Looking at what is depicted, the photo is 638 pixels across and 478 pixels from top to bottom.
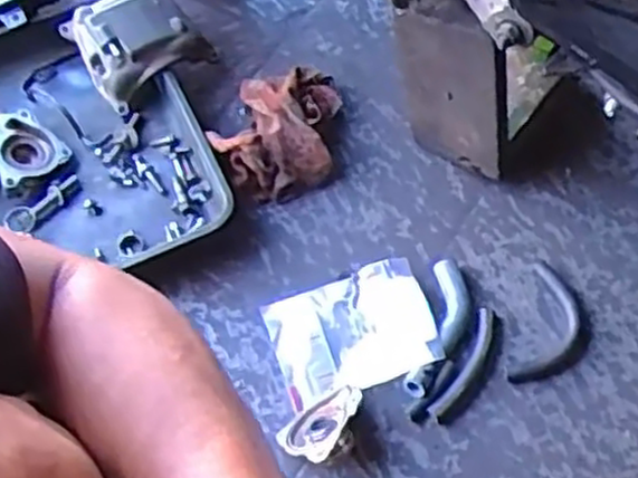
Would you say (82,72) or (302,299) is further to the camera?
(82,72)

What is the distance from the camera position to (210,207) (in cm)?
88.3

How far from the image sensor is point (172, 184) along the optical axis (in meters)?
0.90

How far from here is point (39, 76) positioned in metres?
0.99

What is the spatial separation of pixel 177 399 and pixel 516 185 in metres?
0.60

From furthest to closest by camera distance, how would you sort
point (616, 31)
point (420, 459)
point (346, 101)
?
point (346, 101) → point (420, 459) → point (616, 31)

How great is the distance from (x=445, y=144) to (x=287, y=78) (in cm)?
18.6

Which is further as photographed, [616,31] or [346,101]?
[346,101]

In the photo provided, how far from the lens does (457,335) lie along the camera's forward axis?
79.8cm

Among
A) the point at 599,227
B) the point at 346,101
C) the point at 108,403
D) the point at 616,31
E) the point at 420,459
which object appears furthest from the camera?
the point at 346,101

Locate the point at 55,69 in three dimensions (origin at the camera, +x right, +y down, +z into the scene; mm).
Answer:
(-303, -195, 985)

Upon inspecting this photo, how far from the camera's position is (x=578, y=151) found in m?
0.89

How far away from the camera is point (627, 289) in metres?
0.82

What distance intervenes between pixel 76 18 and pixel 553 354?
0.61 m

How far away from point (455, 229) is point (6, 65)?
0.54 metres

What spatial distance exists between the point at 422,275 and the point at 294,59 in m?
0.32

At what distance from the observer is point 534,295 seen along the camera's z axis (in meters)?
0.82

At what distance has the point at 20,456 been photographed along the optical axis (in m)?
0.29

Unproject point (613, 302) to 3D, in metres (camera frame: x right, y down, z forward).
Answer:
(0.284, 0.061, 0.815)

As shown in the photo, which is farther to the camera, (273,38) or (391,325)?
(273,38)

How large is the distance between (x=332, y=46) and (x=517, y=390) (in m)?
0.46

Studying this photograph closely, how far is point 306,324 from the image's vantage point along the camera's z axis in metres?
0.81

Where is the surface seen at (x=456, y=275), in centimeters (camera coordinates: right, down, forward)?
(13.3, 3.5, 82.5)
